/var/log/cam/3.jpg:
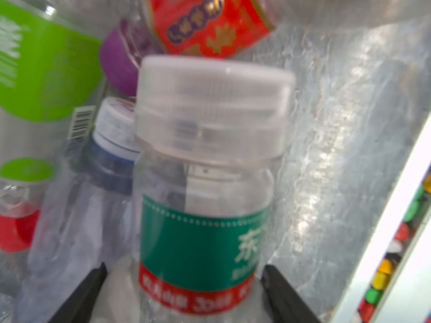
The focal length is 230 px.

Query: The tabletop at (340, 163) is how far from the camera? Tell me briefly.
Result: Roughly 128 millimetres from the viewpoint.
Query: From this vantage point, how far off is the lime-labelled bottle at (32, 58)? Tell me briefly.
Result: The camera is 80 millimetres from the lime-labelled bottle at (32, 58).
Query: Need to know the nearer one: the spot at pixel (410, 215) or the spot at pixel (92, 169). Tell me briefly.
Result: The spot at pixel (92, 169), by the look of it.
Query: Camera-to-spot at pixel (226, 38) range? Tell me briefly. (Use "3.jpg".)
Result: That's 77 millimetres.
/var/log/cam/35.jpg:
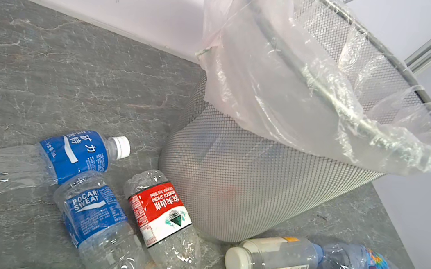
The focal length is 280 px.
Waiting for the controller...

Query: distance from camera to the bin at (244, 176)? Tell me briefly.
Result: It's 318 millimetres away.
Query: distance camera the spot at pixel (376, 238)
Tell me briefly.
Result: Roughly 678 millimetres from the viewpoint.
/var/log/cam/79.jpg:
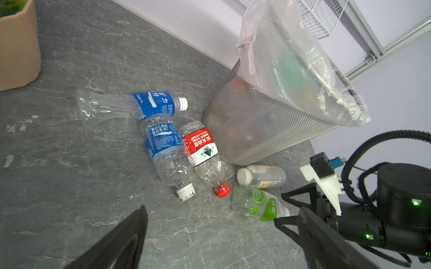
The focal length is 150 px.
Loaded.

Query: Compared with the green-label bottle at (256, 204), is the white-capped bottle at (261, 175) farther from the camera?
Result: yes
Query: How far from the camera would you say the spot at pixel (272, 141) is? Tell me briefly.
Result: 305 millimetres from the camera.
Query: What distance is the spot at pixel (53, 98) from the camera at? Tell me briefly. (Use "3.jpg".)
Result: Maybe 91 millimetres.
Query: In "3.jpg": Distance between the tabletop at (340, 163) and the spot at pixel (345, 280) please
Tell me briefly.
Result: About 64 millimetres apart.
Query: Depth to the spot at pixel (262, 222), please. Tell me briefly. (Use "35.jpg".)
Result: It's about 365 millimetres away.
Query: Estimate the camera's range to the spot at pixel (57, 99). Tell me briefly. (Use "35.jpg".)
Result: Roughly 416 millimetres from the viewpoint.
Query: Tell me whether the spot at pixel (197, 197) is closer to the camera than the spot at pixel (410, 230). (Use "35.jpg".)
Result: yes
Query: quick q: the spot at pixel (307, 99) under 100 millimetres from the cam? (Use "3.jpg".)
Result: no
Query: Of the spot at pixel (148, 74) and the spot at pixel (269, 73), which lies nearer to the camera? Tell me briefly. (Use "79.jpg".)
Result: Pretty sure it's the spot at pixel (269, 73).
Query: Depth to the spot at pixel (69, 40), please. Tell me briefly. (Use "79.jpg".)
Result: About 326 millimetres.
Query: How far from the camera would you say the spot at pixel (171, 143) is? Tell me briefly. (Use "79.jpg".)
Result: Roughly 283 millimetres from the viewpoint.
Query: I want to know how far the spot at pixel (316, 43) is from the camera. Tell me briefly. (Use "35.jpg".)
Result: Maybe 214 millimetres.
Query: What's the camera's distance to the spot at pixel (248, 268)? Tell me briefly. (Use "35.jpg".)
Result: Approximately 381 millimetres.
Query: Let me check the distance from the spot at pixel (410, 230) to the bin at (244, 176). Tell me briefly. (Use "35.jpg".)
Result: The distance is about 674 millimetres.
